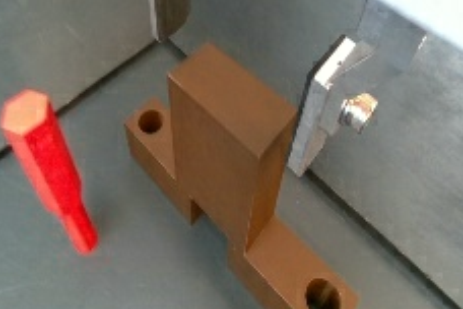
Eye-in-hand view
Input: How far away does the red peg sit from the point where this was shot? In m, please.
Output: 0.15 metres.
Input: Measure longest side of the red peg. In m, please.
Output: 0.10 metres.
